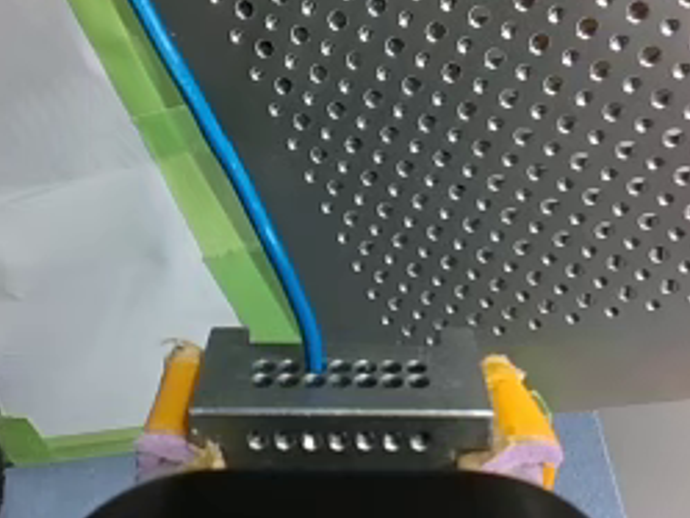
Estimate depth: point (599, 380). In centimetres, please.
46.2 cm.
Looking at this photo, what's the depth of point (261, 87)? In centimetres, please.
40.6 cm.
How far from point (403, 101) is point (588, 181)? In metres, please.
0.094 m.
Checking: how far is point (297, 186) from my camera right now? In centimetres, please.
43.7 cm.
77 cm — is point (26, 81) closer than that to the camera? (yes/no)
Yes.
